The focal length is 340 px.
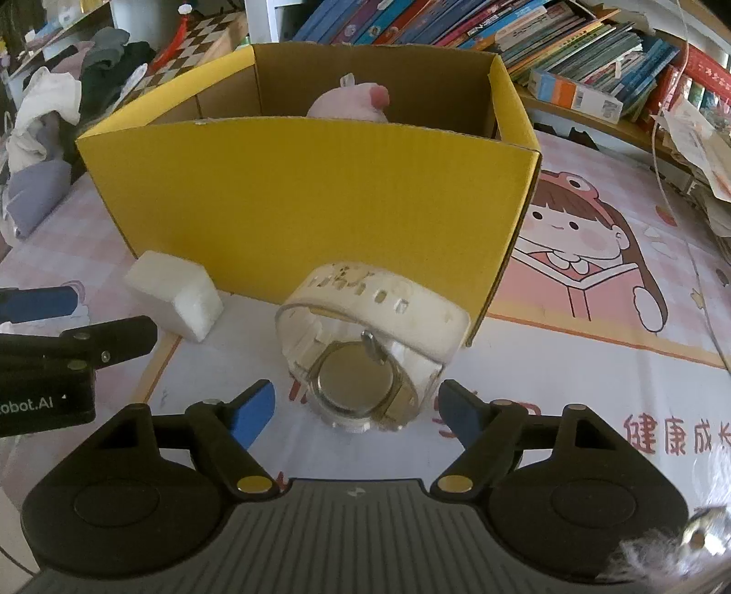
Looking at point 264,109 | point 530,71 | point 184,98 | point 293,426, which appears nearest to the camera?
point 293,426

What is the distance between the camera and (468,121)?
0.263 m

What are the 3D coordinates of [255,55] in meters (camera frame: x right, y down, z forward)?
(-0.098, -0.248, 0.264)

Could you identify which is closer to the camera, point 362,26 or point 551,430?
point 551,430

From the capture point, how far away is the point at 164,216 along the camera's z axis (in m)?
0.165

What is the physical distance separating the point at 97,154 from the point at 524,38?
21.67 inches

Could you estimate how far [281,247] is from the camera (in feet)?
0.520

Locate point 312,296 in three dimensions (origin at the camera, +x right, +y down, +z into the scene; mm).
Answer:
(-13, -2, 108)

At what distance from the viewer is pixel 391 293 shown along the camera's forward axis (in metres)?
0.101

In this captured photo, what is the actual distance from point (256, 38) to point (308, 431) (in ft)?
1.744

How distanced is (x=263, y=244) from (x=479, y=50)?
488mm

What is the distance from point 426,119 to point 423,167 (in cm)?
21.3

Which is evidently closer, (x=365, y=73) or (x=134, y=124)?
(x=134, y=124)

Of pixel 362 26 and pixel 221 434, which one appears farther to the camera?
pixel 362 26

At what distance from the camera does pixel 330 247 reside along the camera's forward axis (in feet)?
0.489

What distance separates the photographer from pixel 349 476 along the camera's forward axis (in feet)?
0.469

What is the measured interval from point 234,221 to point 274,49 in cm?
23.2

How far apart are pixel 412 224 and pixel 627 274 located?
0.223 meters

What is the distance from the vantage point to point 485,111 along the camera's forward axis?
24.9 centimetres

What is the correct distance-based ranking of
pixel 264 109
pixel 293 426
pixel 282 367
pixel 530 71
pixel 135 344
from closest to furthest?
pixel 135 344, pixel 293 426, pixel 282 367, pixel 264 109, pixel 530 71

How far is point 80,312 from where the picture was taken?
0.677 feet

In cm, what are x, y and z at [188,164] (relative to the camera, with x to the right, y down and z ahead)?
(-7.3, -6.2, 13.0)

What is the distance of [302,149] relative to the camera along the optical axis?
11.2 centimetres
